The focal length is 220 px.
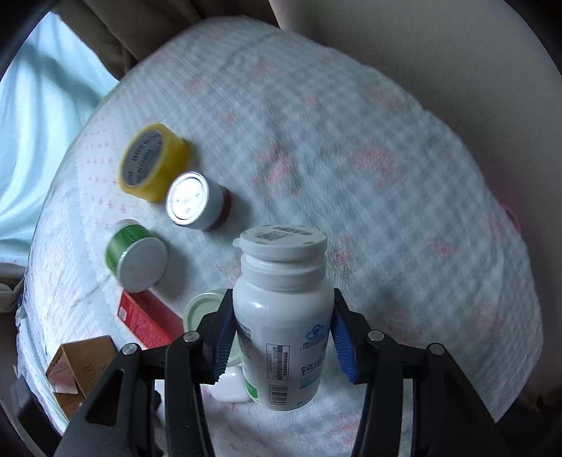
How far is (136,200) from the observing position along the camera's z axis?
0.239 metres

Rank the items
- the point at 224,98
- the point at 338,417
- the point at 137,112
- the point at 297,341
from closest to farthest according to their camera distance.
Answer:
the point at 297,341
the point at 338,417
the point at 224,98
the point at 137,112

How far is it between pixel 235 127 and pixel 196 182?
8.6 cm

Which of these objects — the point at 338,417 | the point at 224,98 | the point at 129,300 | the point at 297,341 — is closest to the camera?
the point at 297,341

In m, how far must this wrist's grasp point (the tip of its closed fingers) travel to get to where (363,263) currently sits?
0.081

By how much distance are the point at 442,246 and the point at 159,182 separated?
29.2 centimetres

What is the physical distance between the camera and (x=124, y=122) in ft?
0.891

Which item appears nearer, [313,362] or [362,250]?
[313,362]

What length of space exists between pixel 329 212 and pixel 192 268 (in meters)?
0.148

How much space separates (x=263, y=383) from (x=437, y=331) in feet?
0.527

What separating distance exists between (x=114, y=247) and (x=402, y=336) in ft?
0.929

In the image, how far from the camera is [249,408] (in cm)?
17.8

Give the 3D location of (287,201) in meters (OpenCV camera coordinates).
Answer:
(0.005, -0.035, 0.191)

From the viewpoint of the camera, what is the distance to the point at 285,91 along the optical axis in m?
0.206

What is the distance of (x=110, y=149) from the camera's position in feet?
0.888

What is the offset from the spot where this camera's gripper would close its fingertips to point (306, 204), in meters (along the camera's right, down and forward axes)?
(0.021, -0.068, 0.057)

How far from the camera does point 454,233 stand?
0.506ft

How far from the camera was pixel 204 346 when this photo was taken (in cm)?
7.2

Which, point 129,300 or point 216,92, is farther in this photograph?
point 216,92

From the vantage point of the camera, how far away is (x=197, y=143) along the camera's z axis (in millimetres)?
223

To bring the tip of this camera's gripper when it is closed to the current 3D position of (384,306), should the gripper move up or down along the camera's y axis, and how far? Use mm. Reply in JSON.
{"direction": "down", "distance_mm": 19}

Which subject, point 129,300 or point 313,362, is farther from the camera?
point 129,300

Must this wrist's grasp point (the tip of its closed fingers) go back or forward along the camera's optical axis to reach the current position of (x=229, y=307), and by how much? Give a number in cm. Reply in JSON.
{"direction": "back", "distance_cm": 3.1}

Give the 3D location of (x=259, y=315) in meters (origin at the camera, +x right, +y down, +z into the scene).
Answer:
(-0.009, 0.030, 0.082)

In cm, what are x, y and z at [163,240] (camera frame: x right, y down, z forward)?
(-13.7, 0.1, 22.2)

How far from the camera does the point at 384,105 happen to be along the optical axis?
0.184m

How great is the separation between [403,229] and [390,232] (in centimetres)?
1.2
